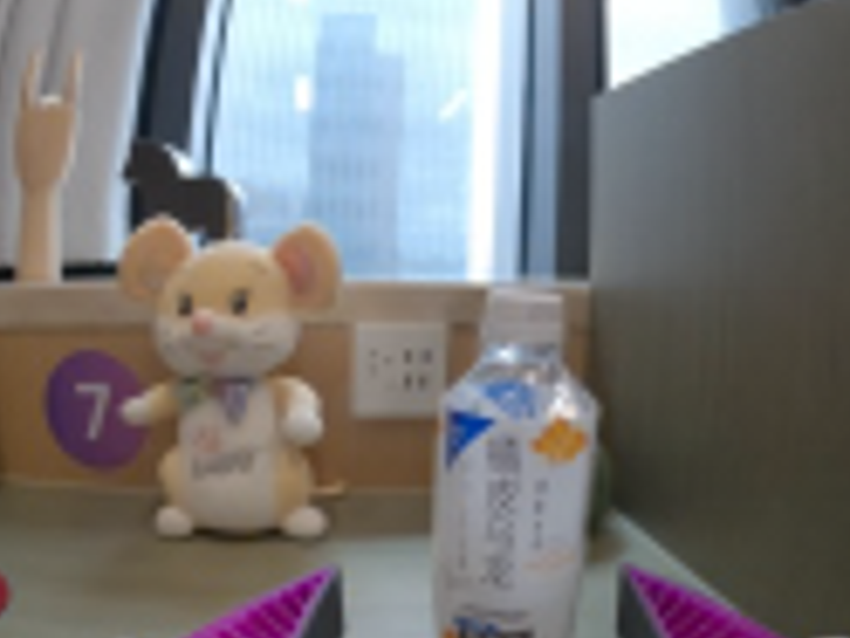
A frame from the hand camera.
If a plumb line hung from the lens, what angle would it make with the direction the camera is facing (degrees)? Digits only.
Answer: 84
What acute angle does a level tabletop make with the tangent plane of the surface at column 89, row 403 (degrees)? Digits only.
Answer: 90
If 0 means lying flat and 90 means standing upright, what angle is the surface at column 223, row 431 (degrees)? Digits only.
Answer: 74
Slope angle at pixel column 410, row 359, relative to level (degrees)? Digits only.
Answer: 90
